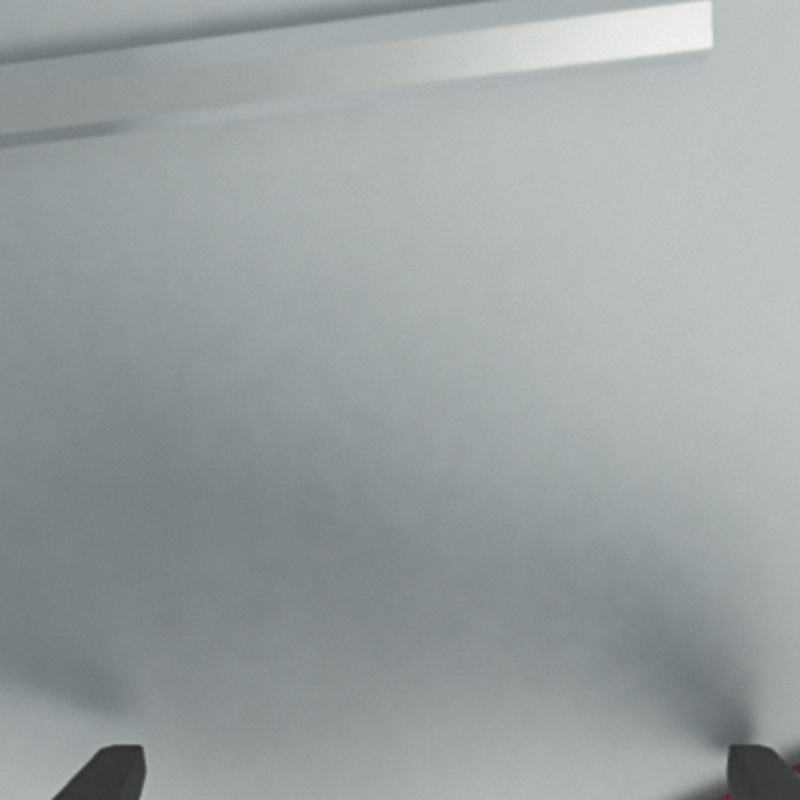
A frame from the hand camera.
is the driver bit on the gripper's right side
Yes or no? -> no
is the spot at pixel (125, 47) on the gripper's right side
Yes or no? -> no
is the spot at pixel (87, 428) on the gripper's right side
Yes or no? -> no
